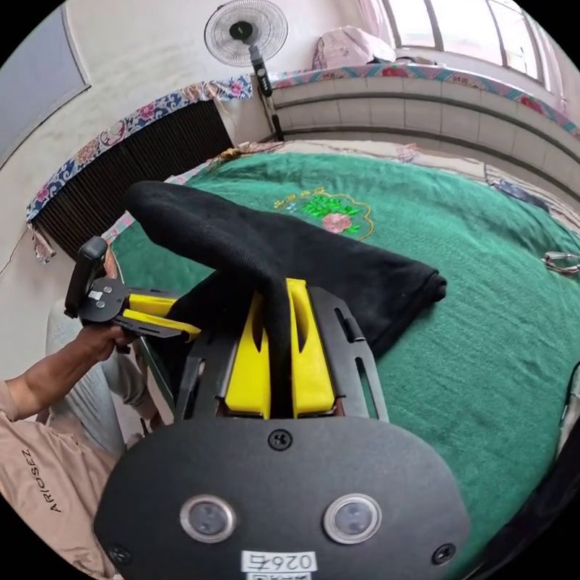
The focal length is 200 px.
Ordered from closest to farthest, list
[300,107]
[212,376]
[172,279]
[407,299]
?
[212,376]
[407,299]
[172,279]
[300,107]

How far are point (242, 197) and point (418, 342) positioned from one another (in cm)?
65.7

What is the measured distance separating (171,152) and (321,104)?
3.844 feet

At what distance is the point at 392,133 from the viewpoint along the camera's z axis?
1.068 m

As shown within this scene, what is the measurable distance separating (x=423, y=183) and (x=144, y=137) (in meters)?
1.501

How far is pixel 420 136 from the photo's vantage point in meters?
0.957

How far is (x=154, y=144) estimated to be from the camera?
0.933 meters

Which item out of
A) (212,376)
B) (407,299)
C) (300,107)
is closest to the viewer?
(212,376)

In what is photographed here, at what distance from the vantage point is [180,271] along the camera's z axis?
48.0 cm

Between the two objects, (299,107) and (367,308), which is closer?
(367,308)

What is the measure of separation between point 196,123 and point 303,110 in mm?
879

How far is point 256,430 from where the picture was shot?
0.156ft

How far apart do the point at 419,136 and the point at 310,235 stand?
135.1 centimetres

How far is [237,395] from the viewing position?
6.3cm

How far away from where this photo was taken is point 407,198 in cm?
42.7

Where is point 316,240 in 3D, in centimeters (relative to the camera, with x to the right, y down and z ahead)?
(5.0, -9.5, 38.7)

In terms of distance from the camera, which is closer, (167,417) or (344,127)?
(167,417)

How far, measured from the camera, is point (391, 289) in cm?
27.4

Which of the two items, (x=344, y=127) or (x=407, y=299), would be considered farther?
(x=344, y=127)

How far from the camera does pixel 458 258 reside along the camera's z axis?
296 mm

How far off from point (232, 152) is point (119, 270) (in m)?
0.831

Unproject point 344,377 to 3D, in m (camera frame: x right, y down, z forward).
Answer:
(0.020, 0.031, 0.068)

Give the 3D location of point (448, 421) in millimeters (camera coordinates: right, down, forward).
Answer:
(199, 165, 176)
